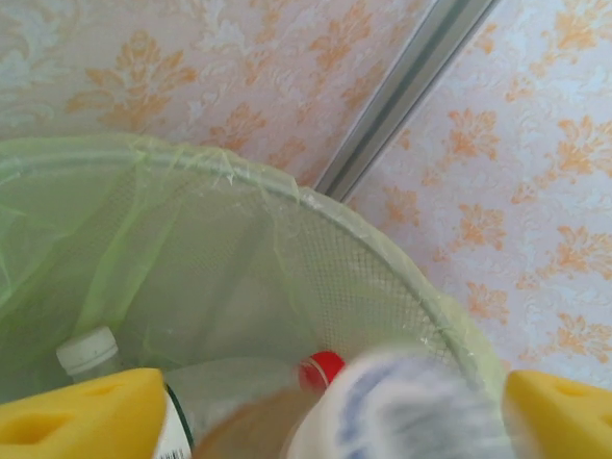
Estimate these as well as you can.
> Would the claim 'the white-capped bottle seen at (90, 353) sits to the left of the red cap seen at (326, 368) from the camera's view' be a mistake?
[A] no [B] yes
[A]
> If I want to set a napkin beside the white-capped bottle seen at (90, 353) on the side away from the red cap seen at (326, 368), which side of the white-capped bottle seen at (90, 353) is that in the image, right or left?
[A] left [B] right
[A]
